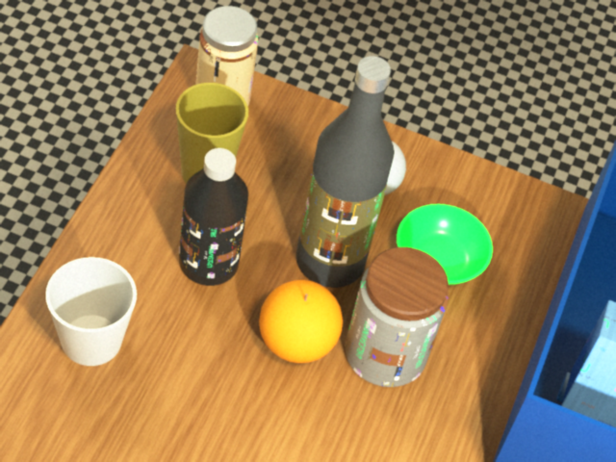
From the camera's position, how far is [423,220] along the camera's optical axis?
5.240 ft

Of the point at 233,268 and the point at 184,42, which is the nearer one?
the point at 233,268

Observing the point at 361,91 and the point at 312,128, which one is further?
the point at 312,128

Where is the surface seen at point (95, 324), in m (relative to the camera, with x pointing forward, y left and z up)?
(1.484, 0.215, -0.095)

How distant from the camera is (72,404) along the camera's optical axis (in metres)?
1.432

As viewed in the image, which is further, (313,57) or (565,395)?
(313,57)

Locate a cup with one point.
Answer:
(90,307)

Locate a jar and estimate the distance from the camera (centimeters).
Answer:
(397,316), 138.4 centimeters

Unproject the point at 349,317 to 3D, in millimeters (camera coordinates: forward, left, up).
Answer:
(1531, -44, -90)

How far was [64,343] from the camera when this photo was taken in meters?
1.436

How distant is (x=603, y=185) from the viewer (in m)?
1.455

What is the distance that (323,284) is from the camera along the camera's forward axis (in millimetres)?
1548

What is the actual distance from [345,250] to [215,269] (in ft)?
0.444

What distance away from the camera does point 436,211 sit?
1.597 meters

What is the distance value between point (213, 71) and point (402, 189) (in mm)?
248

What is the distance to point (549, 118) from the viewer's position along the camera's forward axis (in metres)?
2.918

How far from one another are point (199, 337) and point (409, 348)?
22.1cm

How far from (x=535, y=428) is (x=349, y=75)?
167.0 cm

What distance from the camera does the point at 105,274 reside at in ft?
4.748
